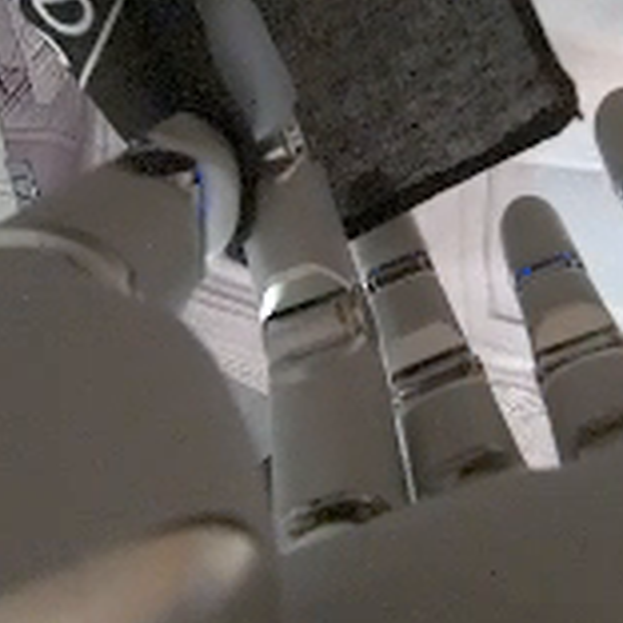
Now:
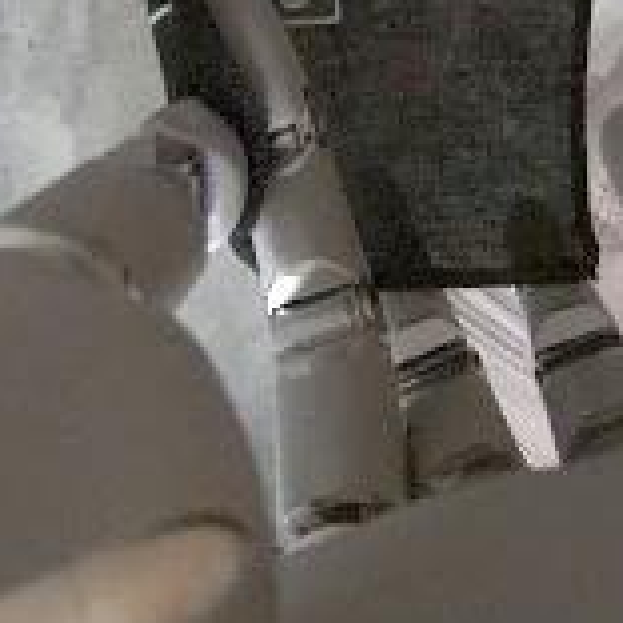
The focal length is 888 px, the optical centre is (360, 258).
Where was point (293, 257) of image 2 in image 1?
moved
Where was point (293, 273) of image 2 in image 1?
moved
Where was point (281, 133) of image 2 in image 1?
moved
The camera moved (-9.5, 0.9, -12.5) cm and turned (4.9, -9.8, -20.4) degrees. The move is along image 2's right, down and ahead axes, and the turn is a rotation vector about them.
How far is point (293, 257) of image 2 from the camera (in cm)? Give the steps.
Match in image 1: it moved, so can't triangulate
Depth ≈ 12.4 cm
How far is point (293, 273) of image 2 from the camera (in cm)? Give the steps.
Match in image 1: it moved, so can't triangulate
Depth ≈ 12.3 cm
